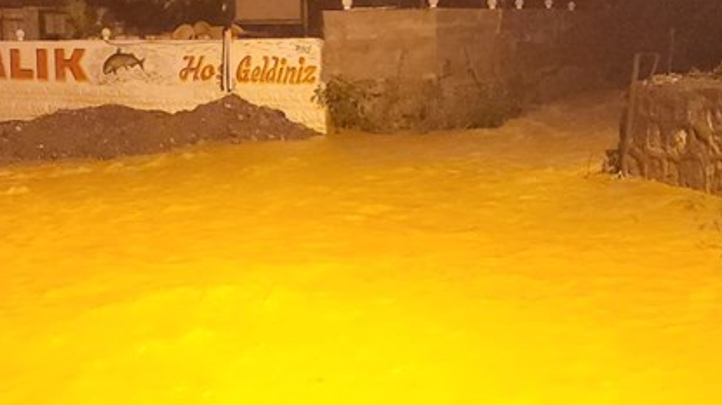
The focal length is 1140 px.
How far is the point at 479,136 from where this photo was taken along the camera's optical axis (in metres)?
15.9

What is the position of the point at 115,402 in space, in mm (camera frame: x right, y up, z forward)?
(-1372, -1118, 6276)

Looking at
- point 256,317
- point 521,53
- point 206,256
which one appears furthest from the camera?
point 521,53

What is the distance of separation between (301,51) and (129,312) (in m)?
9.33

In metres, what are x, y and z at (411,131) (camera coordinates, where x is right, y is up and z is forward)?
(0.72, 1.03, 16.65)

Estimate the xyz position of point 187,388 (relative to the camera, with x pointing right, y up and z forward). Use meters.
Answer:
(-1.00, -1.07, 6.48)

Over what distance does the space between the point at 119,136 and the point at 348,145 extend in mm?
3295

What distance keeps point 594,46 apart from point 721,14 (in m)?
3.01

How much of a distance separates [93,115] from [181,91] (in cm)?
137

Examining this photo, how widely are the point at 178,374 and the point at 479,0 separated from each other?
2045cm

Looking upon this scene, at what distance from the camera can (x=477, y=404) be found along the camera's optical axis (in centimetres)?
621

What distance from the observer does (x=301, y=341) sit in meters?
7.28

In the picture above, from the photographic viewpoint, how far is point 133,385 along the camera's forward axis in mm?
6539

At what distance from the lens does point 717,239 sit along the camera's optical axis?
9905mm

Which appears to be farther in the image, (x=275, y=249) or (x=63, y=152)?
(x=63, y=152)

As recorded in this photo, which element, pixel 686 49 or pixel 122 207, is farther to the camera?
pixel 686 49

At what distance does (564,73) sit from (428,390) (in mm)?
14749

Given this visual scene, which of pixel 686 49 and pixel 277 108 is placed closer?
pixel 277 108

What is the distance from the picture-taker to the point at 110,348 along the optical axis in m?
7.15

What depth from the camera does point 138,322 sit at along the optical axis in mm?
7664

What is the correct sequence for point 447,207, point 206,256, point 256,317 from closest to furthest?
point 256,317
point 206,256
point 447,207

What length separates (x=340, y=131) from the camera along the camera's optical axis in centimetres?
1682

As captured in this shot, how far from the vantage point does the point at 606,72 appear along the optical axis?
72.6 feet
